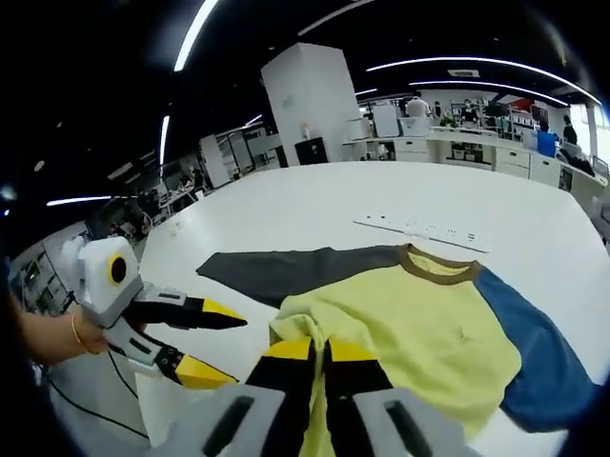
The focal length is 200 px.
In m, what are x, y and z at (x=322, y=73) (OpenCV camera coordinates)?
(0.090, -2.378, 2.024)

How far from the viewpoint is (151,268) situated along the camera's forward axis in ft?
1.81

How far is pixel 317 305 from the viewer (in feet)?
0.86

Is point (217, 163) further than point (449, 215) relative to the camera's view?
Yes

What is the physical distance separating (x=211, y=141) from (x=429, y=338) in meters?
6.44

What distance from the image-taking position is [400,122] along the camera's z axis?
68.44 inches

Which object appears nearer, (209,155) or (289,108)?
(289,108)

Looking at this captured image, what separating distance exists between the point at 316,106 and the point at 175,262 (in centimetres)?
251.6

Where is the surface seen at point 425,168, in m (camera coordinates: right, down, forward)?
(0.449, -0.315, 0.696)

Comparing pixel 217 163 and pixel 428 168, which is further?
pixel 217 163

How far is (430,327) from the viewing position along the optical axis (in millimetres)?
189

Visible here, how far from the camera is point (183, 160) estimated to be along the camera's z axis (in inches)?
178.11

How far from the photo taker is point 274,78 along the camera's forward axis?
7.240 ft

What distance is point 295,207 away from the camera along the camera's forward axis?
24.64 inches

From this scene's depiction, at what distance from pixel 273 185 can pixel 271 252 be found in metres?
0.71

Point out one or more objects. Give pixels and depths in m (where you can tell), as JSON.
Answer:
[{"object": "yellow-green shirt", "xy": [419, 323], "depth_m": 0.199}, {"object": "white table", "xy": [315, 209], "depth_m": 0.570}, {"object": "dark grey sleeve", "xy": [286, 267], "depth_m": 0.364}, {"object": "thin white strip", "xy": [424, 228], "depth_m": 0.356}, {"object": "blue sleeve", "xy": [538, 362]}]

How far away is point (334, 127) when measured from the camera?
7.858 ft

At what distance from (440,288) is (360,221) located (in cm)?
25.0
